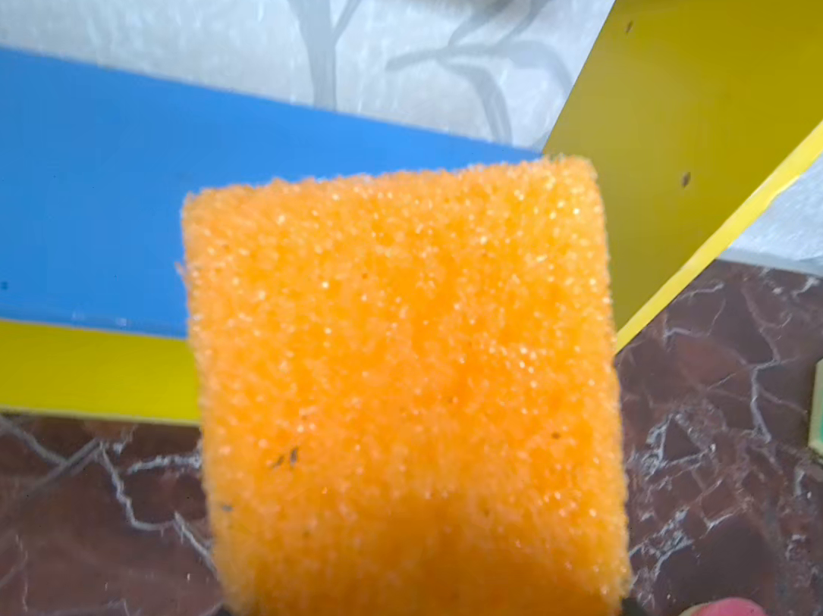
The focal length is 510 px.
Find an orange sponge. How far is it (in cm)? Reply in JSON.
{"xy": [409, 408], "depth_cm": 7.2}
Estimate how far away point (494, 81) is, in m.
0.509
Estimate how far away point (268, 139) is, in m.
0.379
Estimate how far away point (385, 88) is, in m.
0.513
